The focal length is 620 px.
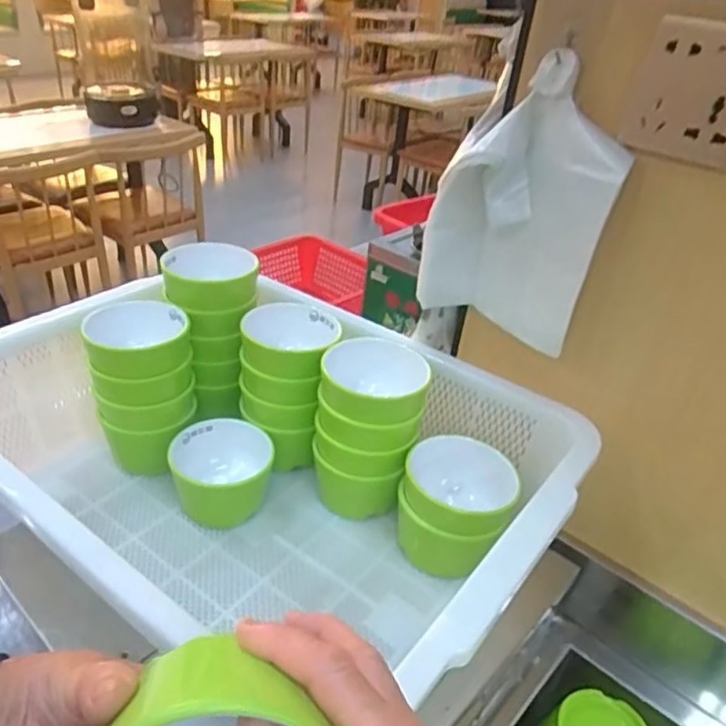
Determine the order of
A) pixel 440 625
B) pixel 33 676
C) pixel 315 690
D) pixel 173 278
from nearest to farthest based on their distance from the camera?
pixel 315 690, pixel 33 676, pixel 440 625, pixel 173 278

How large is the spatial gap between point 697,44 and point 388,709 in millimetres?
481

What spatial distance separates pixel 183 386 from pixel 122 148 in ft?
6.592

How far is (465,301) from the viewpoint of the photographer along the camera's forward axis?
0.669 meters

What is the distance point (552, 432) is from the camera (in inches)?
24.14

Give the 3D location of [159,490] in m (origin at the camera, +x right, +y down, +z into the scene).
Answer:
(-0.229, 0.144, 0.677)

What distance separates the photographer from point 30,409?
0.659 m

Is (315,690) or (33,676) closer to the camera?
(315,690)

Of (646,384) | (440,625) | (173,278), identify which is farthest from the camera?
(173,278)

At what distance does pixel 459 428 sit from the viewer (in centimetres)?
67.1

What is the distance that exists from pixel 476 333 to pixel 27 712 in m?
0.540

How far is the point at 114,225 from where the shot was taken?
2470mm

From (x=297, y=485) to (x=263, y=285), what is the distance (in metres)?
0.244

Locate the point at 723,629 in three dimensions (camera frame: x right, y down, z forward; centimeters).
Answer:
(35.2, 26.2, 62.3)

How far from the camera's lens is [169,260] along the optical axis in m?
0.718

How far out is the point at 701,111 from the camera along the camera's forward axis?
481mm

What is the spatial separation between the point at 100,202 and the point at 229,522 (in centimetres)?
242.2

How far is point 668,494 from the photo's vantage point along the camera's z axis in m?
0.612

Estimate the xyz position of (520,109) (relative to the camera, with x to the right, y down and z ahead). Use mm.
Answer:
(131, -212, 554)

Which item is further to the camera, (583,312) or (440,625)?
(583,312)

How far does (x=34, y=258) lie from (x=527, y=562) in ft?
7.521

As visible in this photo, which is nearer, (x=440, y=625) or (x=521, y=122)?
(x=440, y=625)

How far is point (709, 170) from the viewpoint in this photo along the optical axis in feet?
1.620
